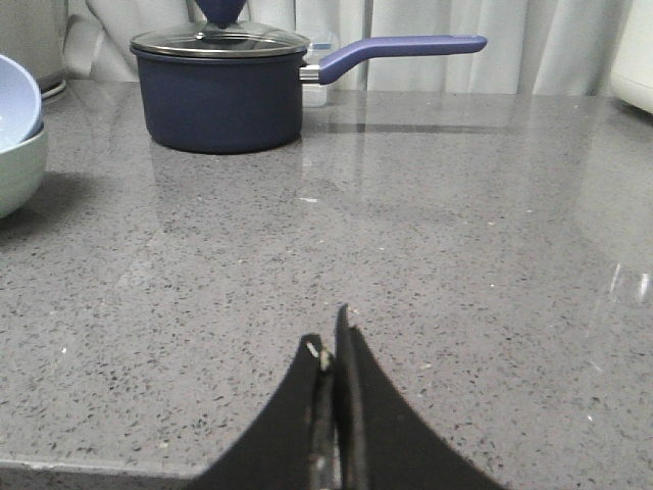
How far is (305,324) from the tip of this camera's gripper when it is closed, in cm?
13.1

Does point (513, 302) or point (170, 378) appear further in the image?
point (513, 302)

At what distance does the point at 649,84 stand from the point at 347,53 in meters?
0.354

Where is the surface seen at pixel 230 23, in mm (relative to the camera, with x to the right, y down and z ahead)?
(-89, -199, 482)

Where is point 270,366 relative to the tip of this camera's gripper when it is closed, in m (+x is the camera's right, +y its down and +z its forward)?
(-0.026, 0.027, 0.104)

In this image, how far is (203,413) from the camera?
19.7cm

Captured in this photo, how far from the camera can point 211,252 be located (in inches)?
12.10

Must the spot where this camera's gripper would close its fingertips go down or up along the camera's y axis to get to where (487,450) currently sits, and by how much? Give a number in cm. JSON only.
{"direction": "down", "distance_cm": 4.7}

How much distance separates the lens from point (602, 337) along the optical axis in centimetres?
24.3

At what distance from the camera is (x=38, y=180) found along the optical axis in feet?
1.092

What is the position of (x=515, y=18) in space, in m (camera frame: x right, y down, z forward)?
(0.253, -0.282, 0.667)

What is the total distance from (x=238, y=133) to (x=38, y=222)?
0.184 m

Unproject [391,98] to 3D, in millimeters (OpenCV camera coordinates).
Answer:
(93, -184, 687)

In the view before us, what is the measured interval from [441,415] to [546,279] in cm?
12.8

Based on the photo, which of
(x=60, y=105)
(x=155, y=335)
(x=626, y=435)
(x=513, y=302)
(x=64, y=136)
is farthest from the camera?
(x=60, y=105)

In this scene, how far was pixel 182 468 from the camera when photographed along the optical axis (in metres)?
0.176

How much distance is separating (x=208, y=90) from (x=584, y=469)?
1.243 ft

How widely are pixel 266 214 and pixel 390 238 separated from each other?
3.53 inches

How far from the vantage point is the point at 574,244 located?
1.067 ft

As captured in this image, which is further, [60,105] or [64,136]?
[60,105]

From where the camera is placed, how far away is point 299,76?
0.484 m

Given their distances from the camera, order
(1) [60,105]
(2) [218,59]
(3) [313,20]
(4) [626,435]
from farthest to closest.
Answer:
(3) [313,20], (1) [60,105], (2) [218,59], (4) [626,435]

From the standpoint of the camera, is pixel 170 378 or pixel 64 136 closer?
pixel 170 378

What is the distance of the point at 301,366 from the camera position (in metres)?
0.095

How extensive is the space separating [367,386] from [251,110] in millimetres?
397

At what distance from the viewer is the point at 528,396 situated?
0.684 ft

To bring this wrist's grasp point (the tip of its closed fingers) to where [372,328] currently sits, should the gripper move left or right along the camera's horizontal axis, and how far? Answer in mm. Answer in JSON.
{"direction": "right", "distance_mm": 21}
